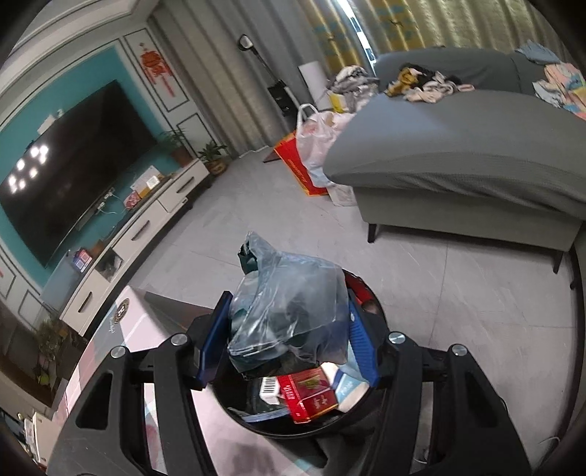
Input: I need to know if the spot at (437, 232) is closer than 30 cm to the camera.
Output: No.
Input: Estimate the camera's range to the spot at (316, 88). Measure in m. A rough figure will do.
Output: Roughly 1.37 m.
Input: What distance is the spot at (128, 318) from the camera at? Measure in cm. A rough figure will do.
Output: It's 42 cm away.
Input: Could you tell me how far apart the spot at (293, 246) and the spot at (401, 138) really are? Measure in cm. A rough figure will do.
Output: The distance is about 67 cm.
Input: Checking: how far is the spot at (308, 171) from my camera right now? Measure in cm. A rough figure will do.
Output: About 100 cm.
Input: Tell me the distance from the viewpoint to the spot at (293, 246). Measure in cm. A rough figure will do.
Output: Somewhere near 102 cm.
